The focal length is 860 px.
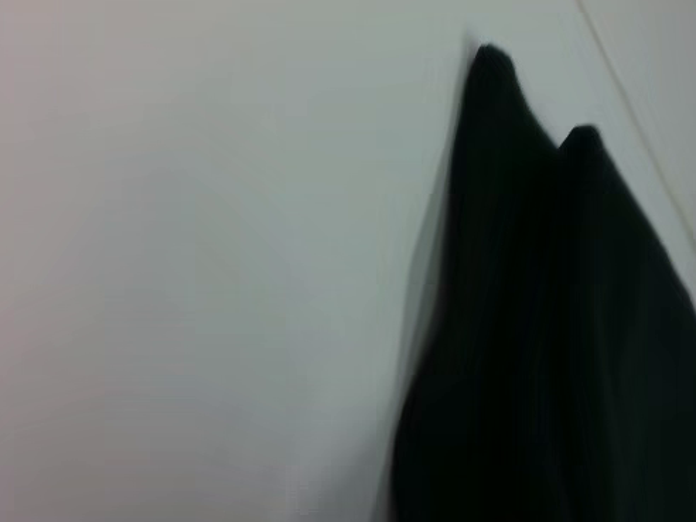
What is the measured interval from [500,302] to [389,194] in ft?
0.16

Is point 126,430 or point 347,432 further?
point 347,432

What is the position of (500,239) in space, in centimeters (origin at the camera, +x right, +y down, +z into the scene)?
(4.5, -0.6, 25.2)

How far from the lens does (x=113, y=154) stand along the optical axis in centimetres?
15.2

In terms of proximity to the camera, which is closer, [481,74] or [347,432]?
[347,432]

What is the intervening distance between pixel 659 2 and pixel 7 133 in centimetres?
39.5

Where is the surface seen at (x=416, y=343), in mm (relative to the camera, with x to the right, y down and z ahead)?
(18, 21, 221)

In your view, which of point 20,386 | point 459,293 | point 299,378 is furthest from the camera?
point 459,293

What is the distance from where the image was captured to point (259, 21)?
19.1cm

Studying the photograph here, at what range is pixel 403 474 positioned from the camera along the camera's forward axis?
20.6 centimetres

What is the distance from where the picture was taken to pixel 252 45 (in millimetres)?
188

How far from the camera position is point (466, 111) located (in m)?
0.26

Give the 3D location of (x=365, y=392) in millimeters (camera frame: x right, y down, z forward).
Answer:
(4, 31, 200)

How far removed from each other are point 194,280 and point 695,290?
33.6 centimetres

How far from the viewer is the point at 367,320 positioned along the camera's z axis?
0.21 m

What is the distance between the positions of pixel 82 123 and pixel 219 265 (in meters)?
0.04

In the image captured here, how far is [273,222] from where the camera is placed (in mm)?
186

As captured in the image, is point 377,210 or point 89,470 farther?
point 377,210

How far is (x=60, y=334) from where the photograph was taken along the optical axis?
13.8cm

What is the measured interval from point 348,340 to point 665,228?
25.9cm

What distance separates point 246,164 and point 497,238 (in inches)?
3.78

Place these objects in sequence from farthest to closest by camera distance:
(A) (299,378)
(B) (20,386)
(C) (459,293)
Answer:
(C) (459,293)
(A) (299,378)
(B) (20,386)

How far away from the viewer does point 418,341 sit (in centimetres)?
22.2
